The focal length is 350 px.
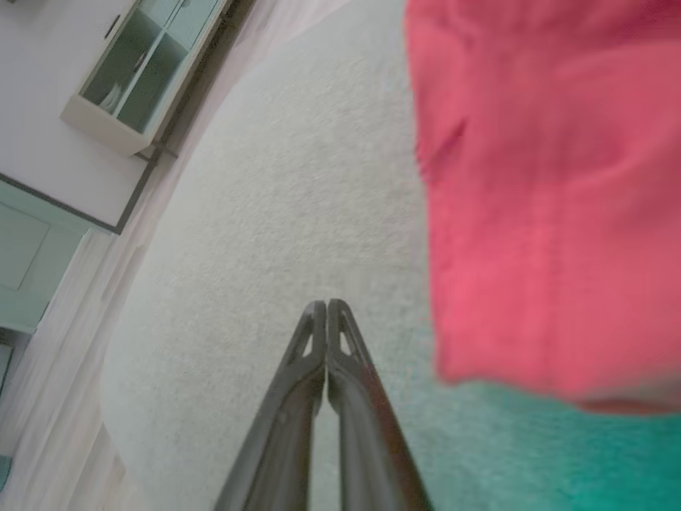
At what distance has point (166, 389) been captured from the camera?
246 millimetres

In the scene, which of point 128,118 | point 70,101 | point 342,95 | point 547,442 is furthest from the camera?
point 128,118

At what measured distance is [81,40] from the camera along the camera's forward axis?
5.921 feet

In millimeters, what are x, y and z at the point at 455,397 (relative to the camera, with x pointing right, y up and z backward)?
(37, -46, -111)

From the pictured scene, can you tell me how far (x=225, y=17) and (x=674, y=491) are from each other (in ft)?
9.422

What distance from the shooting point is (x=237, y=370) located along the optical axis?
0.632ft

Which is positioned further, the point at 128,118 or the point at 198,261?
the point at 128,118

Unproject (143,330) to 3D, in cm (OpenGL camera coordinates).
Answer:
(-18.7, -7.1, -31.6)

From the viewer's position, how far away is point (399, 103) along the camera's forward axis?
0.618ft

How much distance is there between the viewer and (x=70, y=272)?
2.389 m

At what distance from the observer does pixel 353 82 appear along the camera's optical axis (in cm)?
23.2

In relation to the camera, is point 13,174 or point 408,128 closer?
point 408,128

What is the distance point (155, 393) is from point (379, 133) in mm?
246

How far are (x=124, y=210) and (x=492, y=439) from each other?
2.346 m

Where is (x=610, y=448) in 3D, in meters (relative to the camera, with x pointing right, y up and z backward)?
(0.066, -0.047, -0.082)

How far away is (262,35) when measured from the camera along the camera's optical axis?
177.9cm

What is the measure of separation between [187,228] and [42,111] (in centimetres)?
205.4

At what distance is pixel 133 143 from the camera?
1.778 m

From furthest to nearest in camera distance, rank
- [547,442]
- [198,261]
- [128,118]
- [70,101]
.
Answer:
[128,118] → [70,101] → [198,261] → [547,442]

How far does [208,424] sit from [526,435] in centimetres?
17.3

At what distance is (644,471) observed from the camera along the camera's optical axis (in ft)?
0.251
